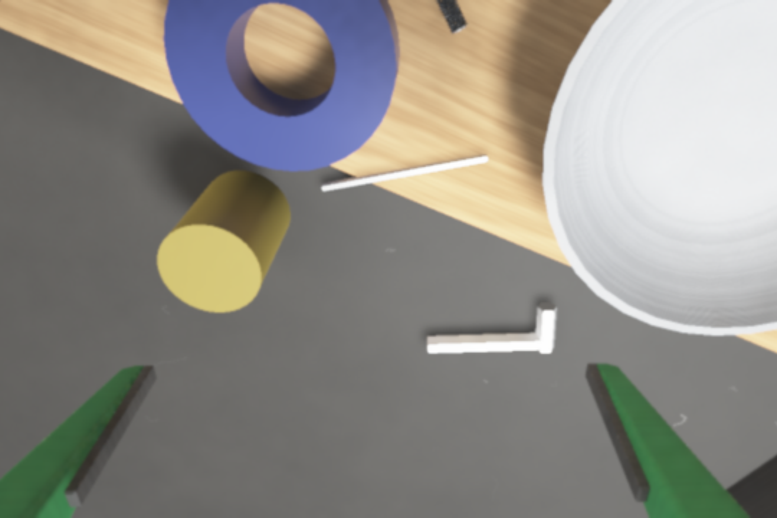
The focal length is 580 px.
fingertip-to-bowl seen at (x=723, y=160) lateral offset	Right by 115 mm.
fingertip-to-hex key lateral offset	Right by 46 mm.
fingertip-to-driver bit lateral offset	Right by 7 mm.
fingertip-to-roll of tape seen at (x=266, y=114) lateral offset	Left by 34 mm.
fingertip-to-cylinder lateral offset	Left by 47 mm.
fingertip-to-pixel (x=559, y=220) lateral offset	Right by 55 mm.
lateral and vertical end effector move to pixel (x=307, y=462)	Left by 44 mm / down by 136 mm.
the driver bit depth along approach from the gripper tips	83 mm.
